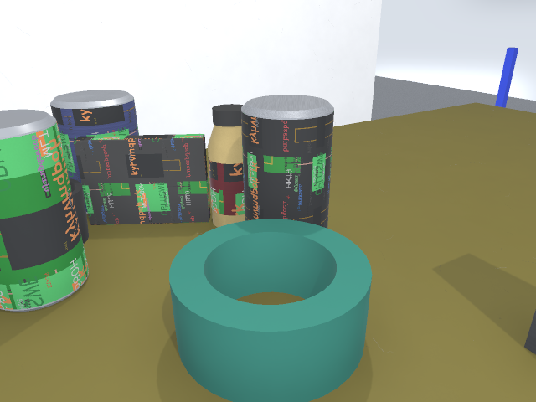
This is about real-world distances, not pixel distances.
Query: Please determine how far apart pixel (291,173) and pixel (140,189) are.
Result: 6.4 inches
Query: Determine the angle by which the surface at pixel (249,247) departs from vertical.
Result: 0 degrees
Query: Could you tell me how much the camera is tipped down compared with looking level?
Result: 24 degrees
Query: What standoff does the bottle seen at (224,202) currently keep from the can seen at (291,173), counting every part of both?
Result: 0.8 inches
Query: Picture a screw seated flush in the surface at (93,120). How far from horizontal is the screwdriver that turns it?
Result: 0 degrees
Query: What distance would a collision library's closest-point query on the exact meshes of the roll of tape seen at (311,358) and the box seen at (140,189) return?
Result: 4.0 inches
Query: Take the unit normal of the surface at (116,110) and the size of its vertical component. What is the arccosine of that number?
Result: 90 degrees
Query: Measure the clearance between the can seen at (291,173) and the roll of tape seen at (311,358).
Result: 0.2 inches
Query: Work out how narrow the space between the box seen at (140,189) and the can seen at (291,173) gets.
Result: 2.2 inches
